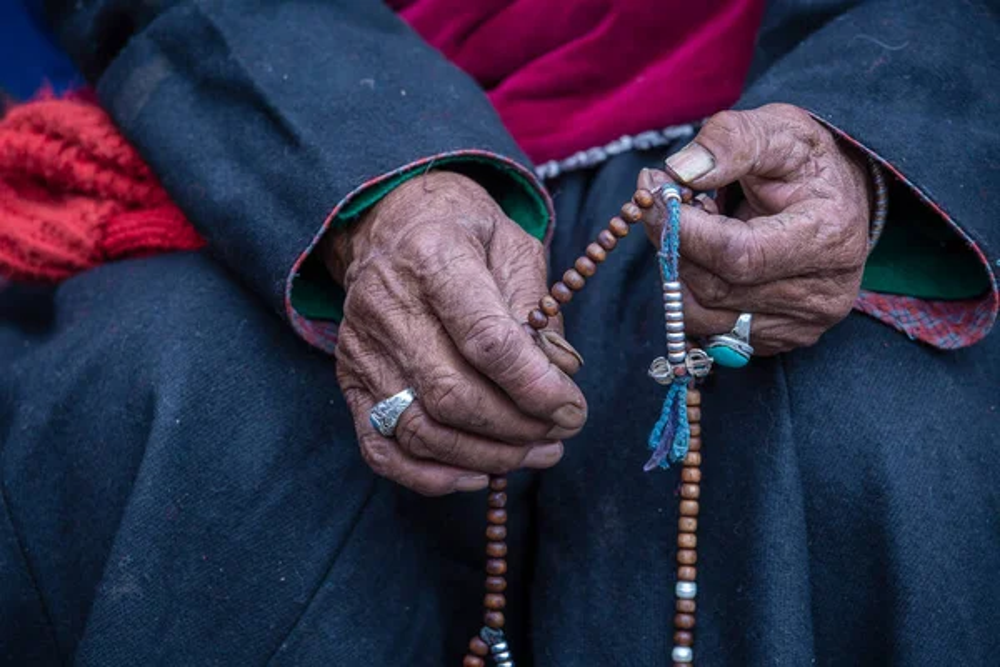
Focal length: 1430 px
Operator: So how long's the blue tassel near 677,392?
A) 10 centimetres B) 7 centimetres
Robot: A) 10 centimetres
